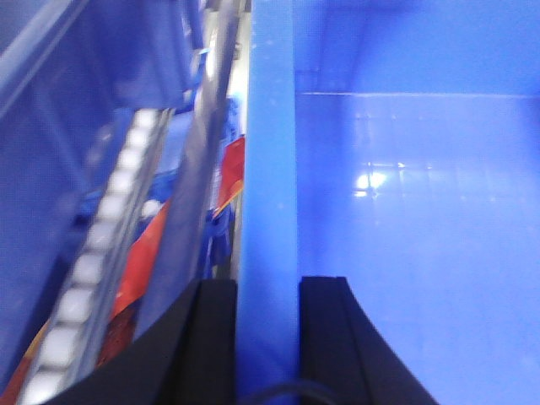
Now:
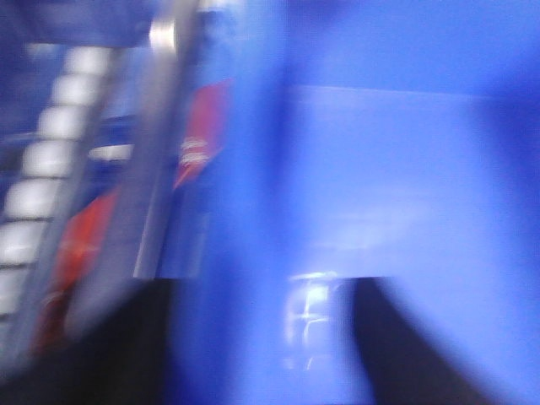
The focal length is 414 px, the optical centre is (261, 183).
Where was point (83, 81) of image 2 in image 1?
[138, 145]
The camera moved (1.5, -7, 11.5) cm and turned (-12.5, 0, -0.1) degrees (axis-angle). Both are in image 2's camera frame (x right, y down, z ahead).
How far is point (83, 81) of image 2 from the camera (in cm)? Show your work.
Same point in image 1: (138, 145)
Lens distortion: small
Corrected for the turn = (138, 145) rotated by (12.5, 0, 0.1) degrees = (133, 50)
Shift in x = 133 - 83 = 50 px
Pixels from centre = 133 - 261 = -128 px
Depth = (focal length * move right - pixels from centre * move ahead) / shift = (414 * 1.5 - (-128) * 11.5) / 50 = (621 - (-1472)) / 50 = 2093 / 50 = 41.9 cm
